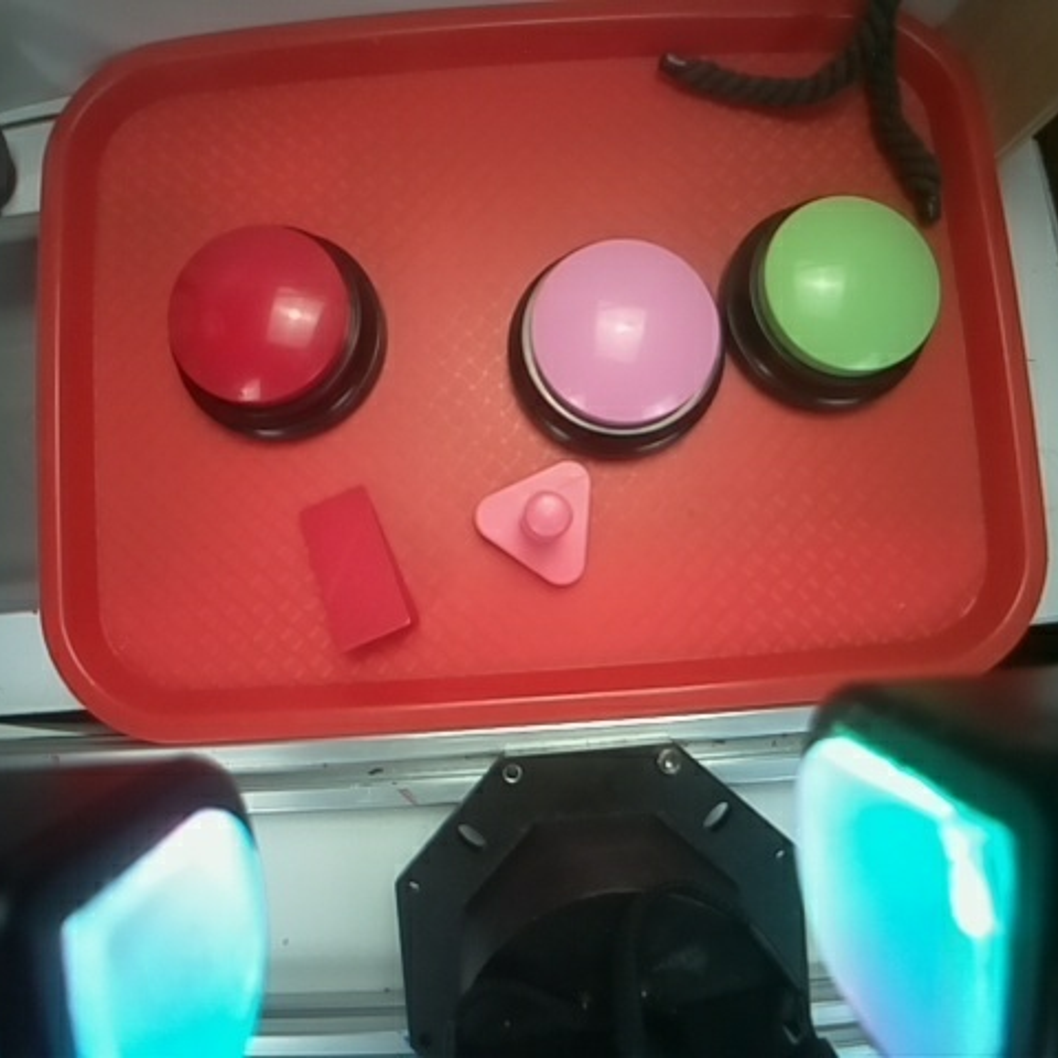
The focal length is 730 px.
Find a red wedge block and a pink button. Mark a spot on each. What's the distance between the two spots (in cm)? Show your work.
Red wedge block: pixel (355, 571), depth ≈ 29.0 cm
Pink button: pixel (622, 336), depth ≈ 27.5 cm
Offset across the image ≈ 13.8 cm
Depth offset = 29.0 − 27.5 = 1.5 cm
Distance = √(offset across the image² + depth offset²) = √(13.8² + 1.5²) = 13.9 cm
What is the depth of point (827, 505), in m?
0.303
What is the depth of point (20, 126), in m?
0.318
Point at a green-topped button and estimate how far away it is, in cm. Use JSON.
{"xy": [845, 287], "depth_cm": 27.5}
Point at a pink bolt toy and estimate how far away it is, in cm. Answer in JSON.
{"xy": [547, 523], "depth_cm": 28.2}
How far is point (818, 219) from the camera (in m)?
0.279
